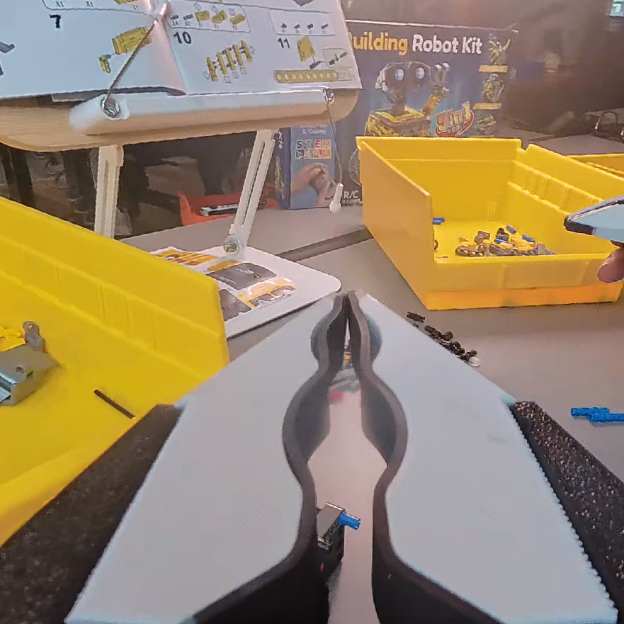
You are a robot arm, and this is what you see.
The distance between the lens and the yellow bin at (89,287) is 35 centimetres.
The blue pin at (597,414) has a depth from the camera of 34 centimetres.
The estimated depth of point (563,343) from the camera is 44 centimetres.
